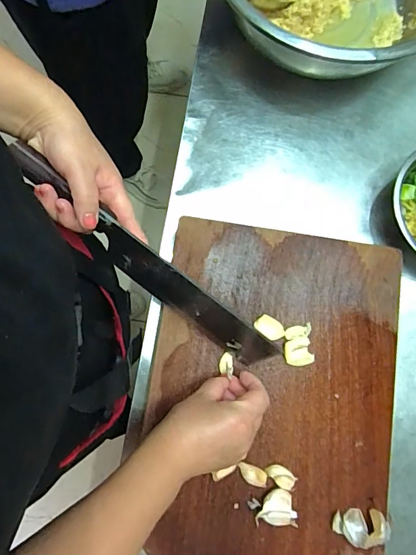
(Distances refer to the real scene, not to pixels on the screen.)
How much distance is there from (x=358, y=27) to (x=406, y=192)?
0.821 feet

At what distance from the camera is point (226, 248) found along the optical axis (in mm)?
475

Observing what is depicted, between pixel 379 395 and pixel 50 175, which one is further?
pixel 379 395

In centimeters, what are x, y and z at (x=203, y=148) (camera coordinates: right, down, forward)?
(-0.6, -17.7, 51.8)

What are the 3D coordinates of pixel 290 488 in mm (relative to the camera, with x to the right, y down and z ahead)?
(87, 223, 443)

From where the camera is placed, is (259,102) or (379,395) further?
(259,102)

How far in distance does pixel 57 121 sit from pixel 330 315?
36.2cm

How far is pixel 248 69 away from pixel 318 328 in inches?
14.28

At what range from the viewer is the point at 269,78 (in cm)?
52.7

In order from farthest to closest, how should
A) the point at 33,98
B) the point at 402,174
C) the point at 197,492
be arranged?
the point at 402,174, the point at 197,492, the point at 33,98

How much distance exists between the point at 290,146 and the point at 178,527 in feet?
1.557

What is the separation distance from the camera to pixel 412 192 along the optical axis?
50.9cm

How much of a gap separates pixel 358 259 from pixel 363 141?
174mm

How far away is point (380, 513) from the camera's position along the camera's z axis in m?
0.448

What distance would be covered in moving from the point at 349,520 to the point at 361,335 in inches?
7.68

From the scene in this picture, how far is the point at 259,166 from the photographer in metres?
0.518

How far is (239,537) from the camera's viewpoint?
44.5 cm

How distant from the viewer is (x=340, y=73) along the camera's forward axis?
486 mm

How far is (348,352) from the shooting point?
1.551 feet

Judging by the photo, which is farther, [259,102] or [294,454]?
[259,102]

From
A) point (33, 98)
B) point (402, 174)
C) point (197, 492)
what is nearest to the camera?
point (33, 98)

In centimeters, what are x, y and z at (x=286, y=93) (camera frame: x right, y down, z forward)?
(10.9, -25.8, 52.9)

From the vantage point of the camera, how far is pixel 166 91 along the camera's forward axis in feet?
4.273
